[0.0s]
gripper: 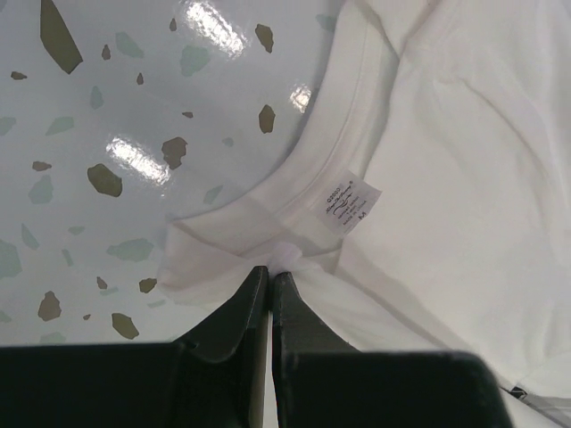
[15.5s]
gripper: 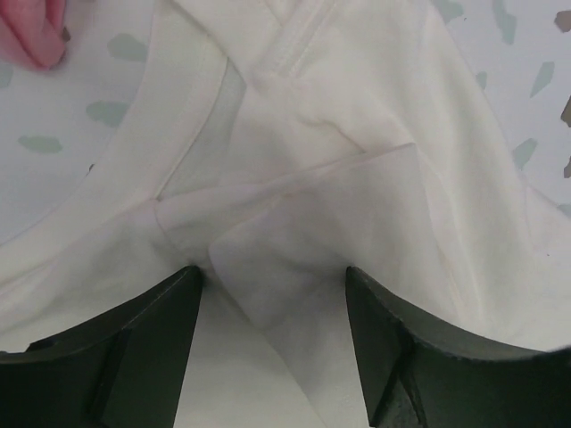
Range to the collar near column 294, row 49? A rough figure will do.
Roughly 137 millimetres.
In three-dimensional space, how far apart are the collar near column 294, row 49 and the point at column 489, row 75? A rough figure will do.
Roughly 81 millimetres.
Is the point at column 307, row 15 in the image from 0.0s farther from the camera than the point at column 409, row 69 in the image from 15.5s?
Yes.
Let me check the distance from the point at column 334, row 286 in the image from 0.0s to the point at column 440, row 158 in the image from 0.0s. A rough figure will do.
Roughly 98 millimetres.
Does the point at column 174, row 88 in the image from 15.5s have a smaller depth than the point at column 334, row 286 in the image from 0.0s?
Yes.
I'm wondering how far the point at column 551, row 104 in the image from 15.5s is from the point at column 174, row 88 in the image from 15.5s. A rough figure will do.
Roughly 158 millimetres.
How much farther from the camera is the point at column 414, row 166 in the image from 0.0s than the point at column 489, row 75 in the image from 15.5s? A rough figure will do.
54 millimetres.
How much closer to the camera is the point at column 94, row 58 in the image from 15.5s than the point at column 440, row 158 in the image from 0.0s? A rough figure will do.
63 millimetres.
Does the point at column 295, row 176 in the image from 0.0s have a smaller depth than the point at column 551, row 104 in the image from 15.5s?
No.
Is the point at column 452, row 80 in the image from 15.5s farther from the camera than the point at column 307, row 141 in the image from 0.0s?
No.
